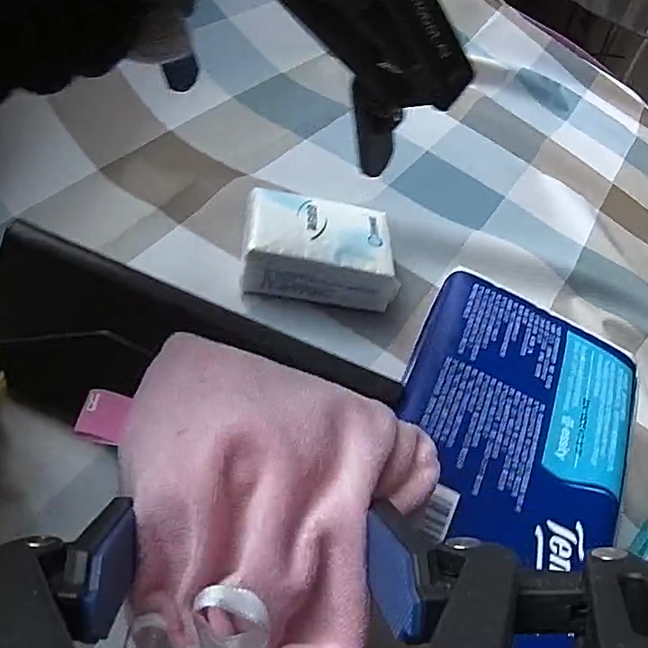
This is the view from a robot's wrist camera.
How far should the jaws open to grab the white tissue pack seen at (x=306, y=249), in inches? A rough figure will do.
About 3 inches across.
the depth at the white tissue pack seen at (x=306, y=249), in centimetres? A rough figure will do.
Around 31 centimetres.
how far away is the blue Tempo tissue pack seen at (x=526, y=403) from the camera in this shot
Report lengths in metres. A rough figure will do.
0.23 metres, roughly.
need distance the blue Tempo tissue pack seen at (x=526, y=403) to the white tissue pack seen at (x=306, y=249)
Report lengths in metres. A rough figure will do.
I get 0.13 metres.
